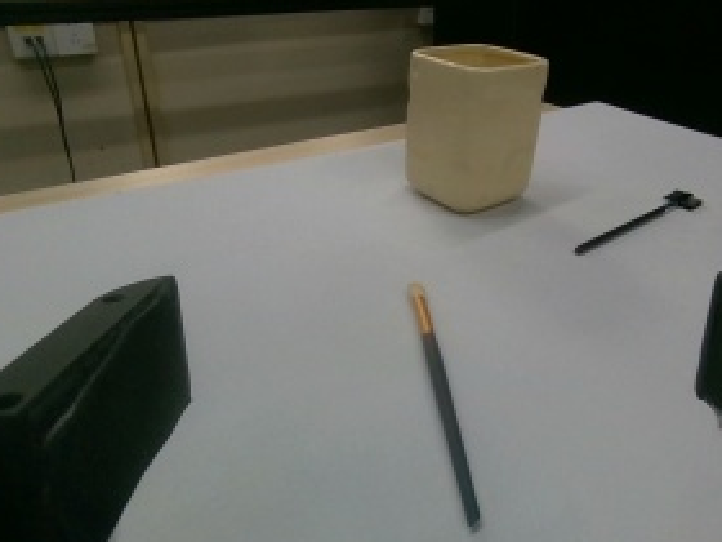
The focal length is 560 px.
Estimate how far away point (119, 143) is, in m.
1.44
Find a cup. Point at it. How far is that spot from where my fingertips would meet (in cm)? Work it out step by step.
Where the fingertips would meet: at (435, 297), depth ≈ 11.4 cm
Cup: at (475, 83), depth ≈ 37.8 cm
Ahead = object depth - fingertip depth = 37.8 - 11.4 = 26.4 cm
Right of the fingertips ≈ 5.0 cm
Down from the fingertips ≈ -12.7 cm
Total distance = sqrt(ahead^2 + right^2 + down^2) = sqrt(26.4^2 + 5.0^2 + (-12.7)^2) = 29.7 cm
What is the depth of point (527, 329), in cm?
31.1
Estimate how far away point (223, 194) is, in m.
0.45
